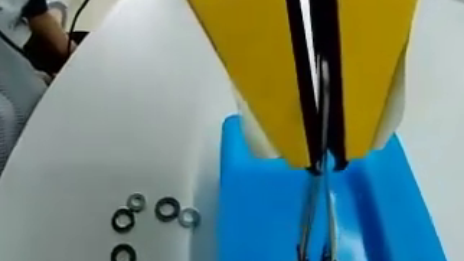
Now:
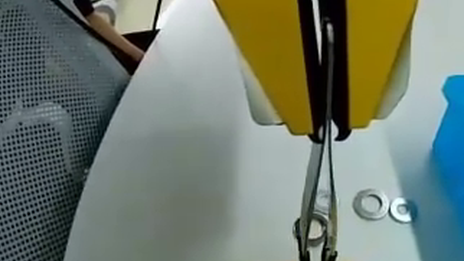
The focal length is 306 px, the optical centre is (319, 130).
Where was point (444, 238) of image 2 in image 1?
[214, 248]
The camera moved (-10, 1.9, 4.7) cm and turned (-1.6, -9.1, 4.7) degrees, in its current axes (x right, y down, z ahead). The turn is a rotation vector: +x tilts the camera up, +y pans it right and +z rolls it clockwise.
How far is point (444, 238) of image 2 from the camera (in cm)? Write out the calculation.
Match in image 1: (214, 248)
Lens distortion: too large to triangulate
Estimated depth ≈ 14.7 cm
